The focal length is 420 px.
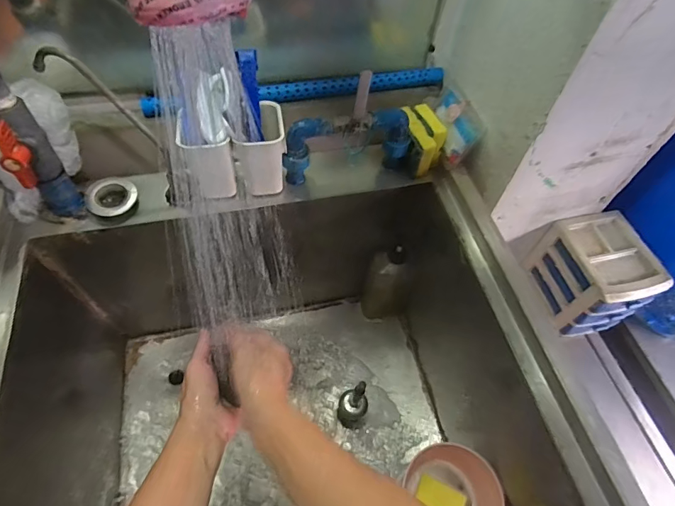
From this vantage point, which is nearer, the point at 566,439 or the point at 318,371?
the point at 566,439

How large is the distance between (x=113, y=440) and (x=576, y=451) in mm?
794

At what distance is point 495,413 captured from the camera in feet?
2.72

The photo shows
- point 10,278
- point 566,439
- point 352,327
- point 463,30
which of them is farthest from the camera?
point 352,327

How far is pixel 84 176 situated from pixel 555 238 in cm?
80.5

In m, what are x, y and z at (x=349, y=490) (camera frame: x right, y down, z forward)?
(0.010, 0.195, 0.346)

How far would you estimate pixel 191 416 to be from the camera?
0.42 m

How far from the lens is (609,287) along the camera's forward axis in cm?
68.3

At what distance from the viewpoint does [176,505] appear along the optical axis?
0.35 m

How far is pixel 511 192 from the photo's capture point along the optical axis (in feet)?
2.10

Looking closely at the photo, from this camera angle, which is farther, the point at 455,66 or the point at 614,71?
the point at 455,66

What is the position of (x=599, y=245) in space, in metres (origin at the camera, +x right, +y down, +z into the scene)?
(0.455, -0.013, 0.731)

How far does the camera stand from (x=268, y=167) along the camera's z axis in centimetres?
61.7

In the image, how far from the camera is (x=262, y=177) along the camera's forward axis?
0.62 m

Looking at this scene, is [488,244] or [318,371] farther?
[318,371]

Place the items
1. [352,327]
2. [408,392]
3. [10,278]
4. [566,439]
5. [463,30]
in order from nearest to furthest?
[566,439]
[10,278]
[463,30]
[408,392]
[352,327]

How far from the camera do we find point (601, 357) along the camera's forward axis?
0.80 m

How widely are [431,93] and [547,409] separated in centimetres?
52.7

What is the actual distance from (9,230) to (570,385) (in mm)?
778

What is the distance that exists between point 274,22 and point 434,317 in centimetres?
68.2

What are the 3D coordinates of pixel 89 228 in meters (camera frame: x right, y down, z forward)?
(-0.360, -0.036, 0.611)

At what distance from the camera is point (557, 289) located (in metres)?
0.78

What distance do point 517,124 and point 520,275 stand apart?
206mm
